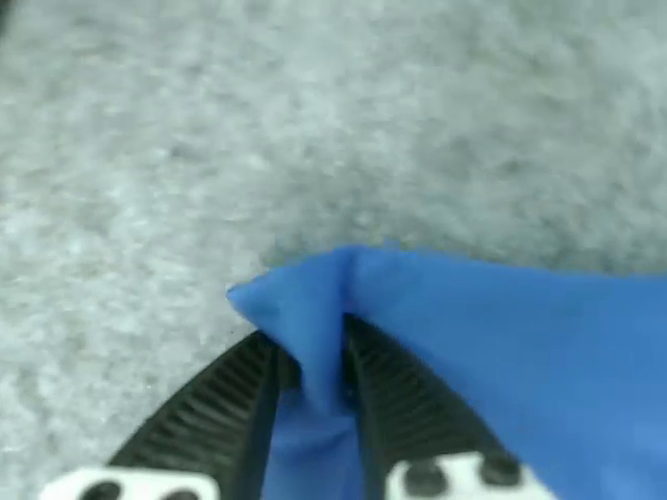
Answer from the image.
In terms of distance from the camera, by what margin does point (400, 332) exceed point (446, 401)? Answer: By about 3.1 cm.
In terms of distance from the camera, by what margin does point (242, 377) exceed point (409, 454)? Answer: By about 2.2 cm.
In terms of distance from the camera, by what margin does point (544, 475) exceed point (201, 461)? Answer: By about 5.0 cm.
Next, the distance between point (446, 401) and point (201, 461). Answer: Straight line: 4.7 cm.
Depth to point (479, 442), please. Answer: That's 8.3 cm.
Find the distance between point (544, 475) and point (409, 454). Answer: Looks like 7.6 cm.
